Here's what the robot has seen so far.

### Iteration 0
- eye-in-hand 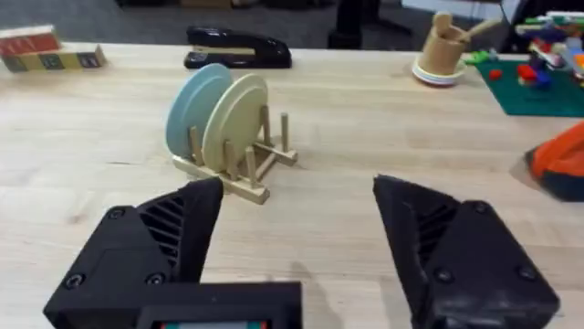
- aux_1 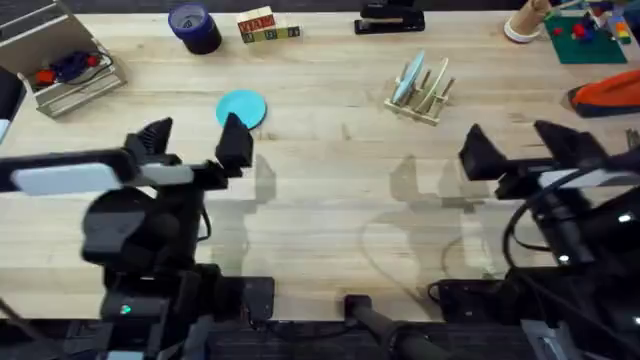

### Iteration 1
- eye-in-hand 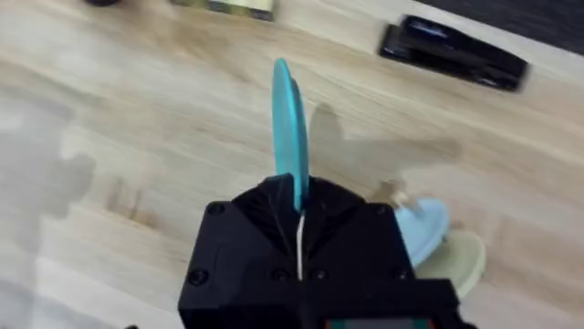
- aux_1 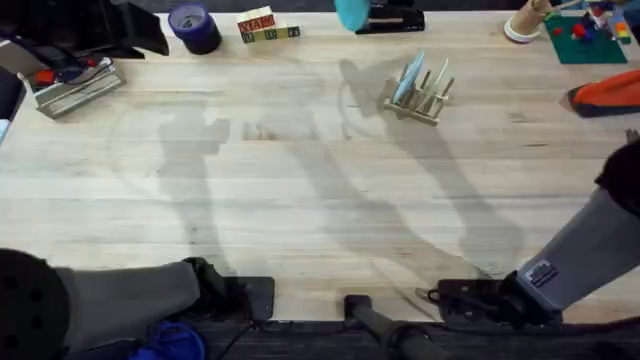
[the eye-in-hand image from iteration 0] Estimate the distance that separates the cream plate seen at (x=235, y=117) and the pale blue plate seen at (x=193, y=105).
Around 4.7 cm
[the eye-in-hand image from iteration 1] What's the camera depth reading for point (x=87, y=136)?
Around 46.1 cm
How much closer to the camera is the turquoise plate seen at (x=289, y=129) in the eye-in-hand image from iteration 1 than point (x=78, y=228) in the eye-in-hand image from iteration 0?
16.1 cm
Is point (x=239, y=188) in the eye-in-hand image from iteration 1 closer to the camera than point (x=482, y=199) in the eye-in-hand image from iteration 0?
No
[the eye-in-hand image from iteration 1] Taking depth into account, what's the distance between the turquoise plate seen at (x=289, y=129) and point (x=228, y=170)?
Around 27.4 cm
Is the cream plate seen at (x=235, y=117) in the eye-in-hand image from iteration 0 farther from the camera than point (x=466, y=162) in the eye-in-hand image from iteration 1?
No
